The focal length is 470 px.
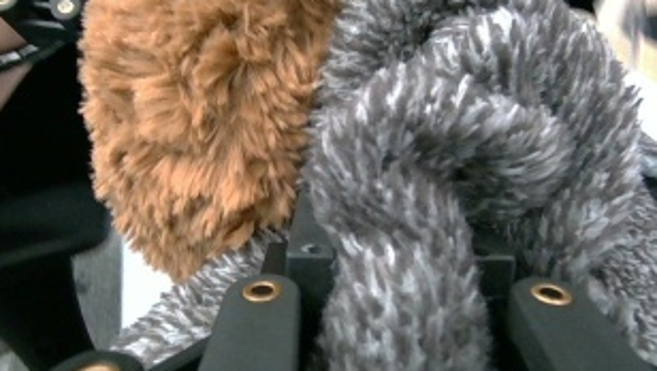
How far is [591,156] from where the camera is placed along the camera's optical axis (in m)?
0.09

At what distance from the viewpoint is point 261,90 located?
0.333 ft

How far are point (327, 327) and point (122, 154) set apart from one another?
0.09m

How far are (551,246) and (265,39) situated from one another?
8.1cm

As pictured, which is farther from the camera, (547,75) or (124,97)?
(124,97)

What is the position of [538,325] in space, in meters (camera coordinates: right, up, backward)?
(0.030, -0.020, -0.066)

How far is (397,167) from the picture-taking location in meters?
0.08

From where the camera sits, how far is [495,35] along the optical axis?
0.08m

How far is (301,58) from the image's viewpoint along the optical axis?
0.10 m

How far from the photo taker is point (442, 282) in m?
0.07

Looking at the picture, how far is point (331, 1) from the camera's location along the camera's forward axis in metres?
0.11

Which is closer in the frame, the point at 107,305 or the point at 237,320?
the point at 237,320

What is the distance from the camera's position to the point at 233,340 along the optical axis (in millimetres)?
61

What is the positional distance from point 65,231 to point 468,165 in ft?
1.29

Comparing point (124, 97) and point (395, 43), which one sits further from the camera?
point (124, 97)

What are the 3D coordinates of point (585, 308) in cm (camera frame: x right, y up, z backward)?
(3.8, -1.8, -6.8)

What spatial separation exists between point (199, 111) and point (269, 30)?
2.8 cm
